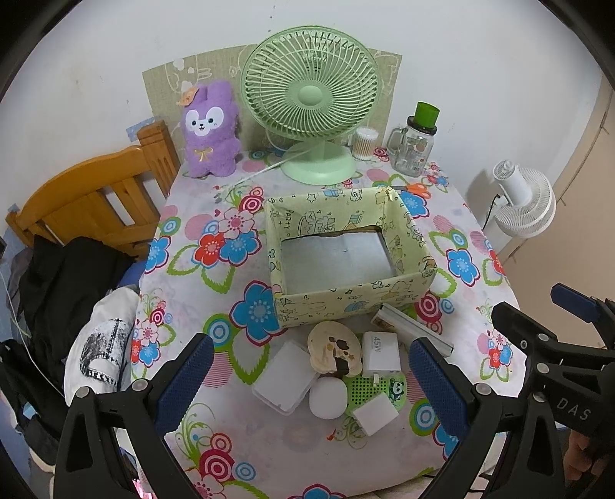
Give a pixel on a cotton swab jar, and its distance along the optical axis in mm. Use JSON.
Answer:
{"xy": [364, 143], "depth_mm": 495}

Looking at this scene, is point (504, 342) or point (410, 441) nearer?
point (410, 441)

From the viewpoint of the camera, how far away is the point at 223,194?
0.440m

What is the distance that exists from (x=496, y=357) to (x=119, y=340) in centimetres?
77.5

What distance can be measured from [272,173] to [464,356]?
517 millimetres

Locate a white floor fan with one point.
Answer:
[525,204]

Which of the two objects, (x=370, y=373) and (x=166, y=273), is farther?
(x=166, y=273)

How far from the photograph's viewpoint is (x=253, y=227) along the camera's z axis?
0.408 meters

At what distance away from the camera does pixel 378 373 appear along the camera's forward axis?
0.847 feet

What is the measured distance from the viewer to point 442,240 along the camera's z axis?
41.0 cm

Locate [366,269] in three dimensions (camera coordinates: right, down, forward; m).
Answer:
(0.088, 0.002, 0.362)

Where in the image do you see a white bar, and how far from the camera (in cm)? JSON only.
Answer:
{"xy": [413, 328], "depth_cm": 27.7}

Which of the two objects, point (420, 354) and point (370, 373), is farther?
point (370, 373)

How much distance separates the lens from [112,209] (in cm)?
55.9

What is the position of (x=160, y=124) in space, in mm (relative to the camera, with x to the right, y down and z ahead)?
(-341, -329, 383)

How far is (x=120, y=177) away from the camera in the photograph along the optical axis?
45.9 centimetres

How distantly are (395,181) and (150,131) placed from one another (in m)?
0.586

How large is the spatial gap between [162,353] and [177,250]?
185 mm

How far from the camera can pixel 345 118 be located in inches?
12.28

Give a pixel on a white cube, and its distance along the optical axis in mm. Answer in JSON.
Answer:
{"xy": [375, 415], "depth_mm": 229}

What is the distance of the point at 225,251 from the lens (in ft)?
1.244

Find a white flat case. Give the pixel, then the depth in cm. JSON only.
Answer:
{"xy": [286, 378], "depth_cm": 25.7}

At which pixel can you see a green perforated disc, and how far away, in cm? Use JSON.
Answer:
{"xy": [375, 390], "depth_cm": 26.7}
